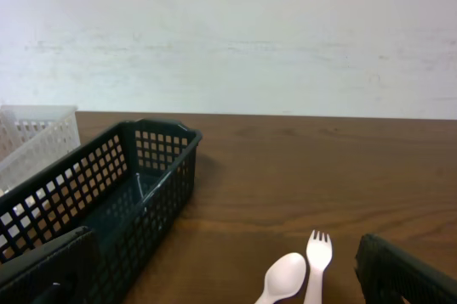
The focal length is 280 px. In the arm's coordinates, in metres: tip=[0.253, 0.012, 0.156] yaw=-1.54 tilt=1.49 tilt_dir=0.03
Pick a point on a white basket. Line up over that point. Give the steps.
White basket: at (0, 145)
Spot straight below the gripper: below the image
Gap right in the image ≈ -0.325 m
Gap up in the image ≈ 0.274 m
Image right, in the arm's axes = (cos(yaw), sin(yaw)) = (cos(-1.54), sin(-1.54)) = (0.031, -1.000)
Image up, in the arm's axes = (-sin(yaw), cos(yaw)) = (1.000, 0.031)
Move = gap right · image right + gap up · image up = -0.325 · (0.031, -1.000) + 0.274 · (1.000, 0.031) = (0.264, 0.333) m
Target = tip + move = (0.253, 0.012) + (0.264, 0.333) = (0.517, 0.345) m
Length of the move = √(0.264² + 0.333²) = 0.425 m
Lined up before moving (within 0.02 m)? 0.425 ≥ 0.02, so no
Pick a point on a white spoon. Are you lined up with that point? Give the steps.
White spoon: at (285, 274)
Spot straight below the gripper: below the image
Gap right in the image ≈ 0.049 m
Gap up in the image ≈ 0.110 m
Image right, in the arm's axes = (cos(yaw), sin(yaw)) = (cos(-1.54), sin(-1.54)) = (0.031, -1.000)
Image up, in the arm's axes = (-sin(yaw), cos(yaw)) = (1.000, 0.031)
Move = gap right · image right + gap up · image up = 0.049 · (0.031, -1.000) + 0.110 · (1.000, 0.031) = (0.112, -0.046) m
Target = tip + move = (0.253, 0.012) + (0.112, -0.046) = (0.365, -0.034) m
Length of the move = √(0.112² + (-0.046)²) = 0.121 m
Lined up (within 0.02 m)? 0.121 ≥ 0.02, so no
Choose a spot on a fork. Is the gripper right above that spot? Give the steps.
Fork: at (319, 243)
Spot straight below the gripper: below the image
Gap right in the image ≈ 0.094 m
Gap up in the image ≈ 0.147 m
Image right, in the arm's axes = (cos(yaw), sin(yaw)) = (cos(-1.54), sin(-1.54)) = (0.031, -1.000)
Image up, in the arm's axes = (-sin(yaw), cos(yaw)) = (1.000, 0.031)
Move = gap right · image right + gap up · image up = 0.094 · (0.031, -1.000) + 0.147 · (1.000, 0.031) = (0.150, -0.089) m
Target = tip + move = (0.253, 0.012) + (0.150, -0.089) = (0.403, -0.077) m
Length of the move = √(0.150² + (-0.089)²) = 0.174 m
Lined up (within 0.02 m)? 0.174 ≥ 0.02, so no
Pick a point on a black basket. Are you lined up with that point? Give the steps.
Black basket: at (115, 188)
Spot straight below the gripper: below the image
Gap right in the image ≈ -0.163 m
Gap up in the image ≈ 0.244 m
Image right, in the arm's axes = (cos(yaw), sin(yaw)) = (cos(-1.54), sin(-1.54)) = (0.031, -1.000)
Image up, in the arm's axes = (-sin(yaw), cos(yaw)) = (1.000, 0.031)
Move = gap right · image right + gap up · image up = -0.163 · (0.031, -1.000) + 0.244 · (1.000, 0.031) = (0.239, 0.171) m
Target = tip + move = (0.253, 0.012) + (0.239, 0.171) = (0.492, 0.183) m
Length of the move = √(0.239² + 0.171²) = 0.294 m
Lined up (within 0.02 m)? 0.294 ≥ 0.02, so no
